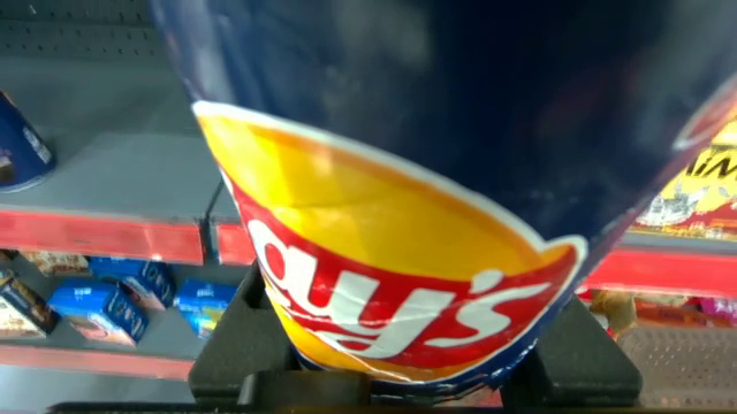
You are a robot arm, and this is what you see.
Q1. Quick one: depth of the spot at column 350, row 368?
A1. 2.9 inches or so.

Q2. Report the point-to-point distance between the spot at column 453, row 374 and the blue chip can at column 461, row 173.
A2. Approximately 1.9 inches.

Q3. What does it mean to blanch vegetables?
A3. Boil briefly, then chill in ice water

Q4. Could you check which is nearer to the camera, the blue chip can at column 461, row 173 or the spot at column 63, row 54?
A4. The closer one is the blue chip can at column 461, row 173.

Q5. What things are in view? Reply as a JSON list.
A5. ["dark blue Lay's canister", "black gripper fingers", "grey shelves with red edges", "small blue boxes", "dark blue container at the left edge", "yellow and red package"]

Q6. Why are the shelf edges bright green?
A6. The shelf edges aren't green; they are red.

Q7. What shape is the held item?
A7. A cylinder

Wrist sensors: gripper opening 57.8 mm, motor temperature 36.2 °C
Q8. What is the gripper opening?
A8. The gripper opening is 57.8 mm.

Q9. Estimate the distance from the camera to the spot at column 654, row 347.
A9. Depth: 13.9 inches.

